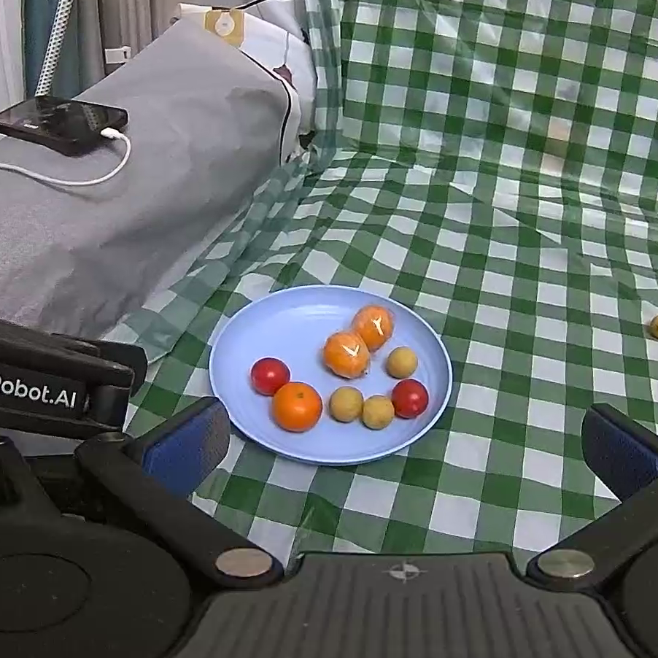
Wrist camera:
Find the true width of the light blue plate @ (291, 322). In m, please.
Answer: Best guess: 0.198m.
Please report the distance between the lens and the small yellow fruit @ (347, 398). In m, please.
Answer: I'd say 0.411m.
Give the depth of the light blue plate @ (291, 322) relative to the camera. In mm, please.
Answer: Approximately 494mm.
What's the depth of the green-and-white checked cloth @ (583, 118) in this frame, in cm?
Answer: Estimated at 73.6cm.
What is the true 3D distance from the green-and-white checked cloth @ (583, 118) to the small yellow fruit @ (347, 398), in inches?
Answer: Roughly 21.5in.
